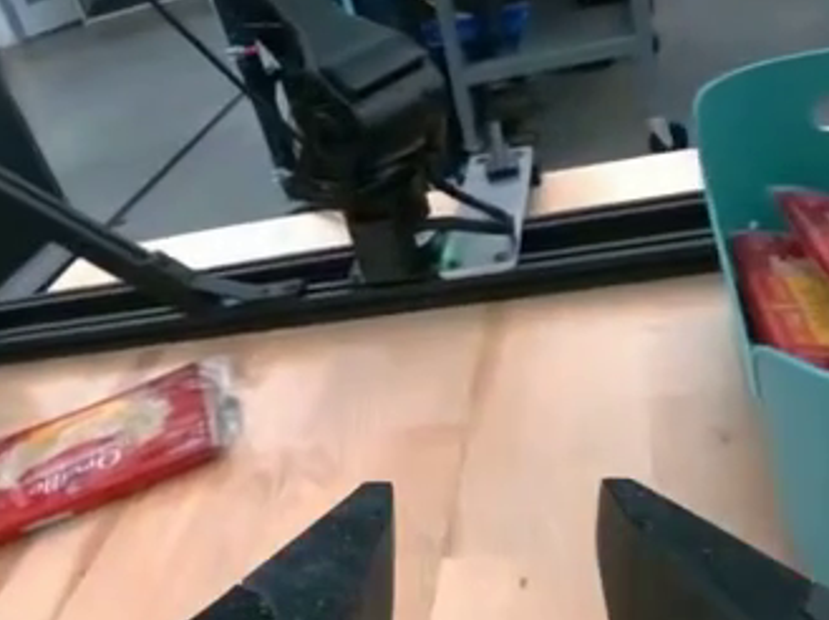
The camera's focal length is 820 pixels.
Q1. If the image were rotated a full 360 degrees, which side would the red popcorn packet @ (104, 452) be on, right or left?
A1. left

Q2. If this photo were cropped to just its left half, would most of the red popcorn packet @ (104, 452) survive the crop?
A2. yes

